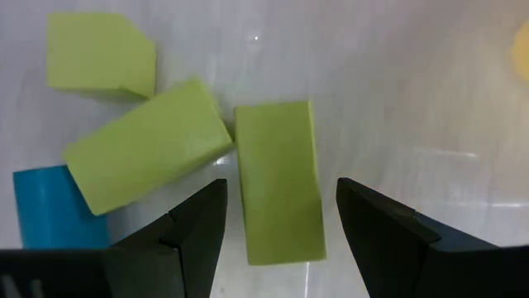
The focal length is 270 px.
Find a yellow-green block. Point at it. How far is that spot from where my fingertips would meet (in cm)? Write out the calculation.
Where the fingertips would meet: pixel (289, 193), depth ≈ 10.9 cm
Yellow-green block: pixel (278, 182), depth ≈ 10.6 cm
Ahead = object depth - fingertip depth = 10.6 - 10.9 = -0.3 cm
Right of the fingertips ≈ -0.5 cm
Down from the fingertips ≈ -0.5 cm
Straight-line distance = √(ahead² + right² + down²) = √((-0.3)² + (-0.5)² + (-0.5)²) = 0.8 cm
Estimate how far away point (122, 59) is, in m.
0.11
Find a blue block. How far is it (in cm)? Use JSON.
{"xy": [54, 206], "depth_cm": 10.5}
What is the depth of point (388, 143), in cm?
13.2
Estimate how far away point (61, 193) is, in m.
0.11
